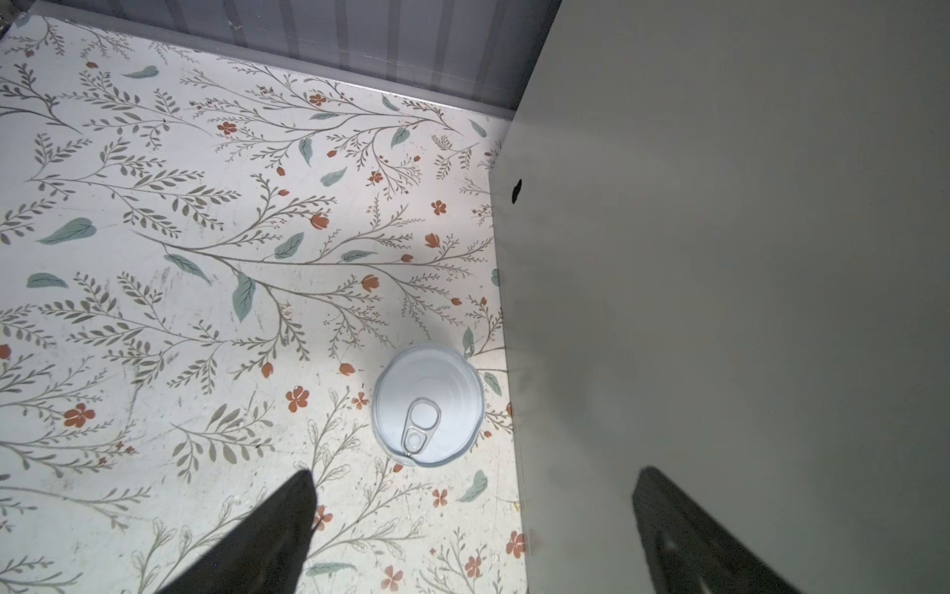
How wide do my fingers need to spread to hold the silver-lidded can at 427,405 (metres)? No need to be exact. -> My estimate is 0.07 m.
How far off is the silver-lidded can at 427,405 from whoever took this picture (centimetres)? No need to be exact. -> It's roughly 22 cm from the lens.
